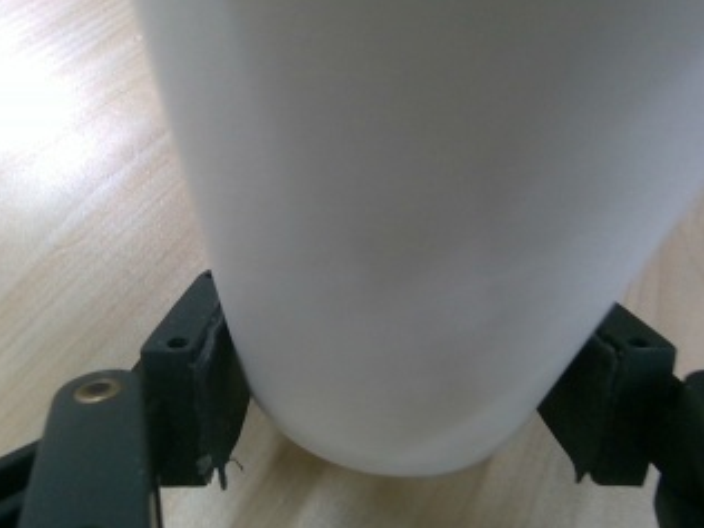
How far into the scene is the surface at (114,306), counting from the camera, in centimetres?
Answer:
Roughly 12.5 cm.
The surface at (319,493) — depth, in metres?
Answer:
0.099 m, roughly.
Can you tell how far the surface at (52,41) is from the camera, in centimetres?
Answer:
Depth: 19.1 cm.
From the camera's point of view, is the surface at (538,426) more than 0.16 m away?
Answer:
Nope
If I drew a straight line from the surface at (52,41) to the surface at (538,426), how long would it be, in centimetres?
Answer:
22.1 cm or so.
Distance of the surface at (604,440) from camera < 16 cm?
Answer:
Yep
